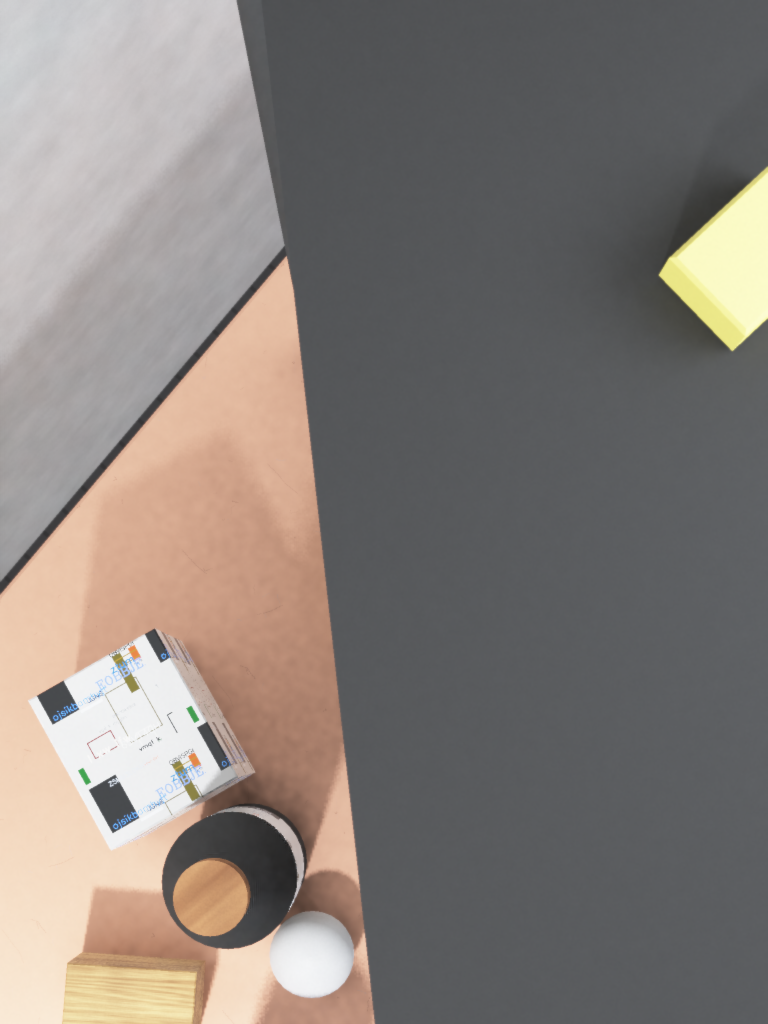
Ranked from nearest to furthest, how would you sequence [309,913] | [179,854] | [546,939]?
[546,939] < [179,854] < [309,913]

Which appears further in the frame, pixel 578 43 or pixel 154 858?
pixel 154 858

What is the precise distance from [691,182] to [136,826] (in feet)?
1.662

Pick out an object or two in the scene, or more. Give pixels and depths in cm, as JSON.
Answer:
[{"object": "ball", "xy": [311, 954], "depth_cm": 96.4}, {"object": "box", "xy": [141, 737], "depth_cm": 89.5}]

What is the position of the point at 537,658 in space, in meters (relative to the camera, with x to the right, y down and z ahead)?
(0.037, 0.035, 0.464)

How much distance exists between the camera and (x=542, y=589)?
0.466 m

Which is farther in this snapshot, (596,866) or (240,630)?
(240,630)

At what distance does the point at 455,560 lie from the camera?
0.466 metres

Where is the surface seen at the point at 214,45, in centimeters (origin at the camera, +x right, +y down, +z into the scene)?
(-11.8, -32.4, 135.1)

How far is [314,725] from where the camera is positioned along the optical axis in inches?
40.14

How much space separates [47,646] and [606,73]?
617 millimetres

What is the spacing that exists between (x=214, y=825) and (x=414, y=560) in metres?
0.427

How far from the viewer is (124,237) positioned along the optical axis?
4.878 feet

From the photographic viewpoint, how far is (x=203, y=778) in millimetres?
893

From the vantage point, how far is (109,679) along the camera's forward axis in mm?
898

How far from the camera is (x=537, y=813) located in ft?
1.508

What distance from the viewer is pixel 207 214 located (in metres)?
1.646

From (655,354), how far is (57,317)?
1.064 metres
